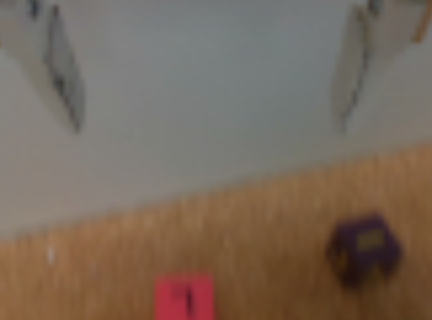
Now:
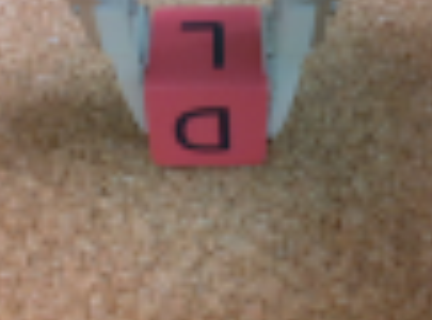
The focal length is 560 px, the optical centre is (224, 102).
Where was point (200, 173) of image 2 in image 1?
out of view
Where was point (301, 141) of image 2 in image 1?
out of view
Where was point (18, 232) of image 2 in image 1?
out of view
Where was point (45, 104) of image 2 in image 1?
out of view
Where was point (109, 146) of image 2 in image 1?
out of view
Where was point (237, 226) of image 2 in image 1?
out of view
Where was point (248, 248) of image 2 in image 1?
out of view
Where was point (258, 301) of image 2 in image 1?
out of view
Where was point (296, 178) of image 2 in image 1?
out of view
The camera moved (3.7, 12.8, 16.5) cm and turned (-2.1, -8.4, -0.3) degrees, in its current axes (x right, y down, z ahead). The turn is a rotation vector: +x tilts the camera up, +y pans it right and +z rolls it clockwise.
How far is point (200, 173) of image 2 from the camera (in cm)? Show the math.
Same point in image 1: out of view, so can't triangulate
Estimated depth ≈ 17.3 cm
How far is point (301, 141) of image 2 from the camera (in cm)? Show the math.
Same point in image 1: out of view, so can't triangulate
Estimated depth ≈ 18.0 cm
